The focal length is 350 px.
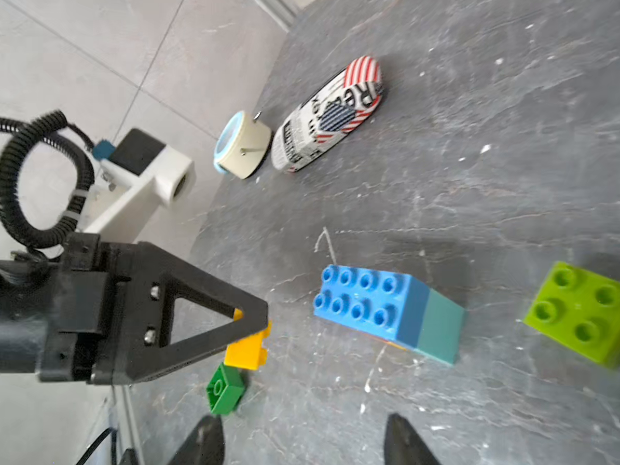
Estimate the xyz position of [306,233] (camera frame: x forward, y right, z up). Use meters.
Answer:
(0.360, -0.004, -0.001)

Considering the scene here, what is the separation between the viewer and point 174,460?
7.6cm

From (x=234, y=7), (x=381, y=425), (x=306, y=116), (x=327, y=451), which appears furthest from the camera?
(x=234, y=7)

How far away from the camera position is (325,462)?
0.24m

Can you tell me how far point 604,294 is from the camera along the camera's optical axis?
0.14 metres

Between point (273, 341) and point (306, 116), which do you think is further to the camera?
point (306, 116)

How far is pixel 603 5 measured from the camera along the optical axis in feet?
0.70

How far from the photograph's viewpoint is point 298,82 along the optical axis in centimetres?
52.7

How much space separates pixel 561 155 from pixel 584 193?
26mm

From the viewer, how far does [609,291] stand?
0.14 meters

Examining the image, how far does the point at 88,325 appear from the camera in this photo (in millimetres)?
156

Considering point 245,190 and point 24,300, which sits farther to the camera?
point 245,190

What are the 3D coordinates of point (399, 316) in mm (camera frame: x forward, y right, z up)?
(170, 43, -38)

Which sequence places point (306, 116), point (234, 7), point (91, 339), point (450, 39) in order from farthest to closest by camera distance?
point (234, 7)
point (306, 116)
point (450, 39)
point (91, 339)

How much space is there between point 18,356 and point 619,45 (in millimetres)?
350

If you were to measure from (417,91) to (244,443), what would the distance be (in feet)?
1.09

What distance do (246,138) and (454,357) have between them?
15.06 inches

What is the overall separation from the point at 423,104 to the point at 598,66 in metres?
0.12

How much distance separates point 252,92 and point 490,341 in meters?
0.64

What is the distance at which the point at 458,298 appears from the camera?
21.2 centimetres

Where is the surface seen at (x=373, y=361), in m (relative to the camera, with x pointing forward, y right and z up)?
(0.241, 0.043, -0.083)

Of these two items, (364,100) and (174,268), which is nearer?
(174,268)

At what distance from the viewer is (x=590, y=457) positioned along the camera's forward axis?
0.14 meters
